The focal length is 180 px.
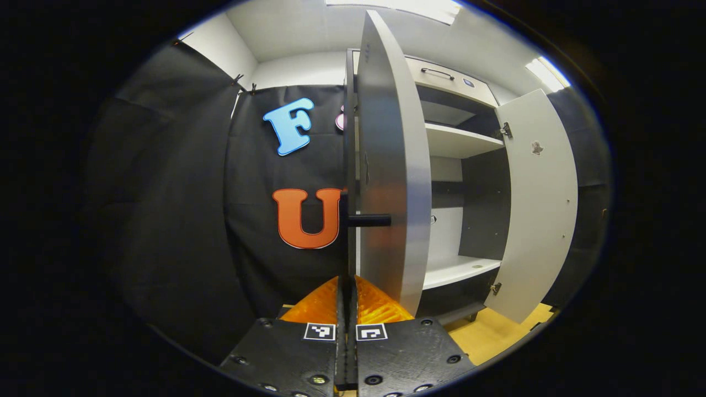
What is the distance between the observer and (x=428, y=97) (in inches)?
16.11

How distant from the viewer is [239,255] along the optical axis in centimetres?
70.7

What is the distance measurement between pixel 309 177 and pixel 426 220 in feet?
2.334

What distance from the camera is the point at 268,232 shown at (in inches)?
29.15

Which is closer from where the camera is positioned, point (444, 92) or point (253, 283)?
point (444, 92)

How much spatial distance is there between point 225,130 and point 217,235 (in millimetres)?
547

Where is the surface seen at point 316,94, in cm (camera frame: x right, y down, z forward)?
(-18.2, -66.7, 78.7)

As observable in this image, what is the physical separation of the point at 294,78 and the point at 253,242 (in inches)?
43.73

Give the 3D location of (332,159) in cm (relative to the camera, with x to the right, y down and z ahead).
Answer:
(-8.0, -22.0, 79.4)

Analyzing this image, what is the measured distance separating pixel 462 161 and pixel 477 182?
14.1cm

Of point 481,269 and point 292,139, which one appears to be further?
point 292,139

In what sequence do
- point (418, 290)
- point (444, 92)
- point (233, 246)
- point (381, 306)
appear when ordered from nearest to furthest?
point (381, 306)
point (418, 290)
point (444, 92)
point (233, 246)

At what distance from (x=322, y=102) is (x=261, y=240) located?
842 millimetres

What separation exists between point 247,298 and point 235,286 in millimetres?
127

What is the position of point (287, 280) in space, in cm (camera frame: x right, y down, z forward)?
(-31.0, 44.8, 75.5)

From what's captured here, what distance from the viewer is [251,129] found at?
73.1 cm

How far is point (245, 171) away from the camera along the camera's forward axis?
71.9 cm

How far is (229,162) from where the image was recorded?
2.270 feet

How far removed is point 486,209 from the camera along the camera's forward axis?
0.494m

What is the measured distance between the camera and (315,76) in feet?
2.707

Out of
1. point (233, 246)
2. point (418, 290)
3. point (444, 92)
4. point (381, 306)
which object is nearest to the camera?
point (381, 306)

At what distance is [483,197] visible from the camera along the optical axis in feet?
1.662

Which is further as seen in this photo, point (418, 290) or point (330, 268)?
point (330, 268)
